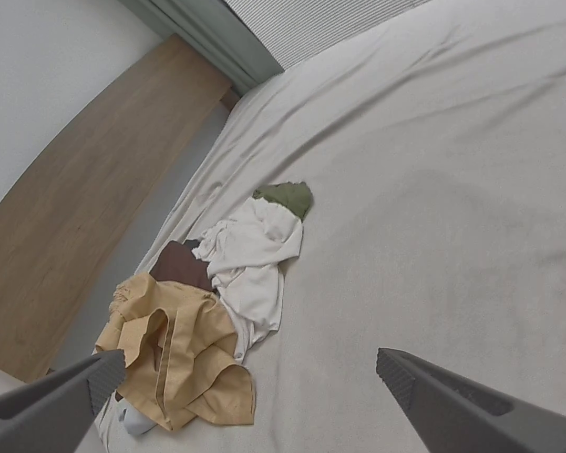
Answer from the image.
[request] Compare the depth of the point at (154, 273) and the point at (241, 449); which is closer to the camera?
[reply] the point at (241, 449)
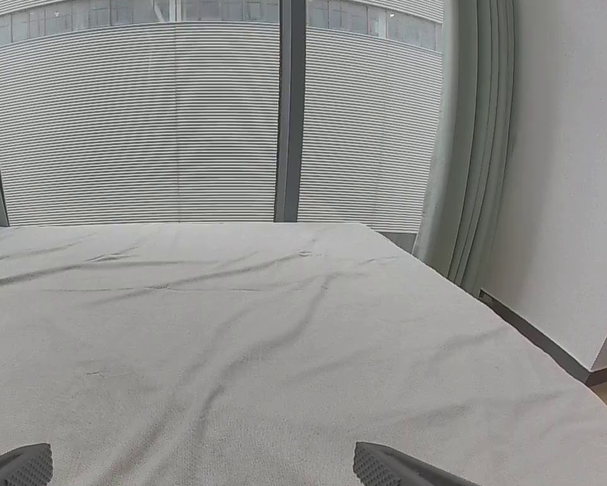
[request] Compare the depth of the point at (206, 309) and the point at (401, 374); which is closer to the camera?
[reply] the point at (401, 374)
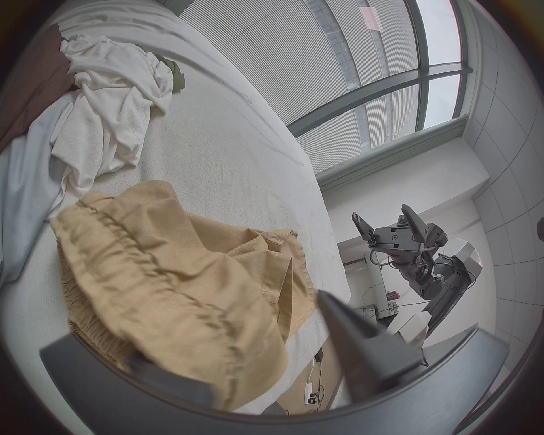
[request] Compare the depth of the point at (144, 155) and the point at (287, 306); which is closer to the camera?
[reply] the point at (144, 155)
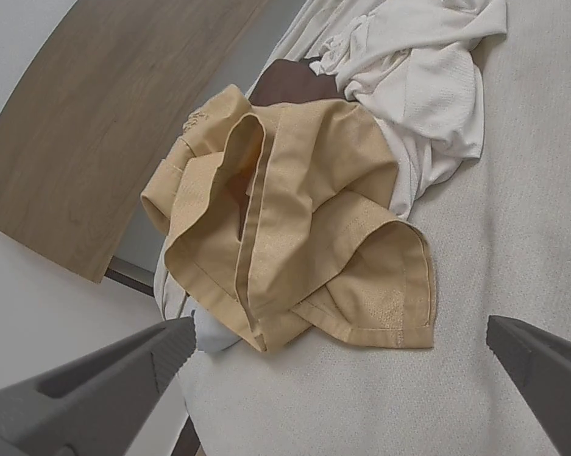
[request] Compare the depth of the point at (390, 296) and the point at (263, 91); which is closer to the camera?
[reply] the point at (390, 296)
